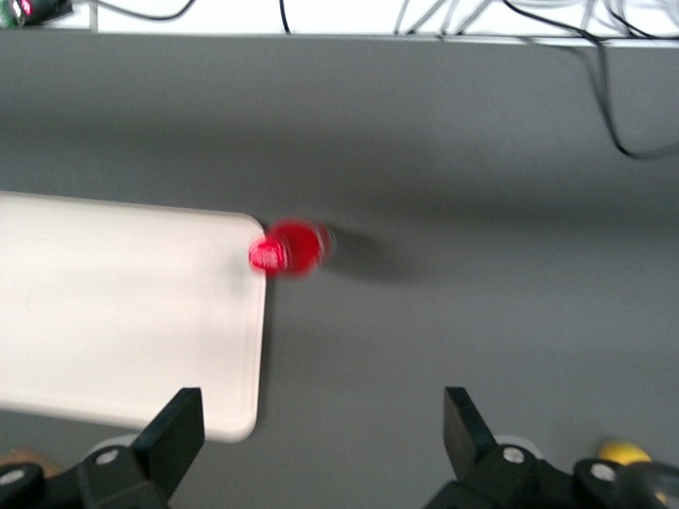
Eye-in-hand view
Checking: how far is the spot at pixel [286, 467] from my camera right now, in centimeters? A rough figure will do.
Maybe 49 centimetres.
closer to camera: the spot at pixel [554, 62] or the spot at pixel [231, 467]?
The spot at pixel [554, 62].
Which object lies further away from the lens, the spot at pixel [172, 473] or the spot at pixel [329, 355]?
The spot at pixel [329, 355] is farther.
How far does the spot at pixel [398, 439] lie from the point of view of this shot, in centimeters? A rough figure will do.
Close to 48 centimetres.
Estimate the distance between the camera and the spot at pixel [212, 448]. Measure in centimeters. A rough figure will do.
The spot at pixel [212, 448] sits about 50 centimetres away.
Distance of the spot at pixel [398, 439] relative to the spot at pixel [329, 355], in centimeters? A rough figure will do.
Approximately 13 centimetres.
